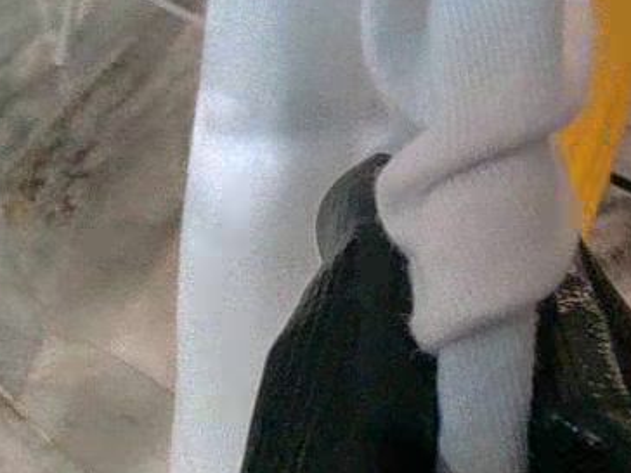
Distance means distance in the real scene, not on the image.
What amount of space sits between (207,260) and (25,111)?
3.602ft

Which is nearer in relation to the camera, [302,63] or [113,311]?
[302,63]

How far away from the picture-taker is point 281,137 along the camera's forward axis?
11.3 centimetres

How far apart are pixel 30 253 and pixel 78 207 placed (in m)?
0.09

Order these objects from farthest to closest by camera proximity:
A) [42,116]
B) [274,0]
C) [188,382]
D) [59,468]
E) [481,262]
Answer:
[42,116] → [59,468] → [188,382] → [274,0] → [481,262]

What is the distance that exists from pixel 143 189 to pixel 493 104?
39.37 inches

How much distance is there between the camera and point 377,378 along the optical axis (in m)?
0.06

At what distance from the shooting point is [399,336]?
0.06 metres

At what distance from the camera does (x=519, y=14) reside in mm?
57

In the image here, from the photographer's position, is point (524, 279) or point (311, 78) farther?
point (311, 78)

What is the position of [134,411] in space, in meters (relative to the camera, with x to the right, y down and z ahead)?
(-0.204, 0.196, 0.857)

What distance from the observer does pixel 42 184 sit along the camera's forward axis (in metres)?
1.04

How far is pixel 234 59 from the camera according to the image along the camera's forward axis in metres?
0.11

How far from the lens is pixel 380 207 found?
71 mm

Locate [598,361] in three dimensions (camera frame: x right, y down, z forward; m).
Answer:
(0.024, 0.011, 0.060)

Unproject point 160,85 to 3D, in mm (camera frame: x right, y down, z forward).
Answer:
(-248, -243, 1152)

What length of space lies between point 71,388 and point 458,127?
2.890 ft

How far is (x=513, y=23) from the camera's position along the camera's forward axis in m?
0.06

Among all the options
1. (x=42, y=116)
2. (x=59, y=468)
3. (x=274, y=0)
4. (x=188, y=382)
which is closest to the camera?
(x=274, y=0)

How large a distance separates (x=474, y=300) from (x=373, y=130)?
52 mm

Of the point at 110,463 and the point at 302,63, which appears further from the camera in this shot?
the point at 110,463

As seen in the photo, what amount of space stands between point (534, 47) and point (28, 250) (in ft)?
3.27

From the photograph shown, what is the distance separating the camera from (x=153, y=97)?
44.68 inches
